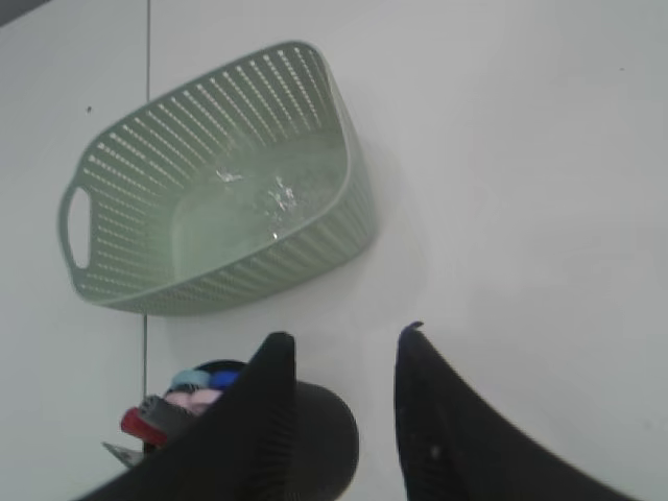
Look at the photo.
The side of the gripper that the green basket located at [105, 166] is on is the left.
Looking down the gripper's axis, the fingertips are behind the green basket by 30 centimeters.
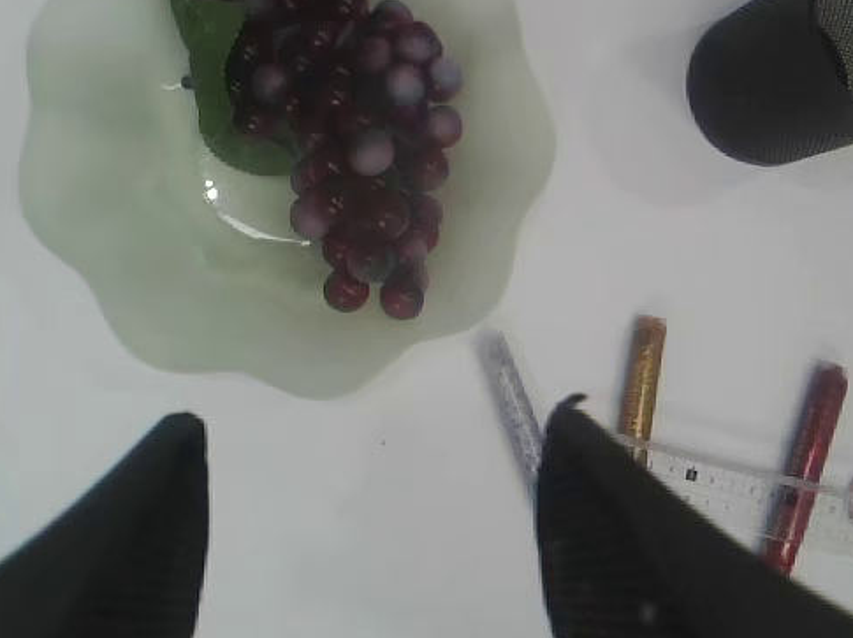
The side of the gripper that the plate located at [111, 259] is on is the left.
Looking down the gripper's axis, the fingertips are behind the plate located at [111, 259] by 23 centimeters.
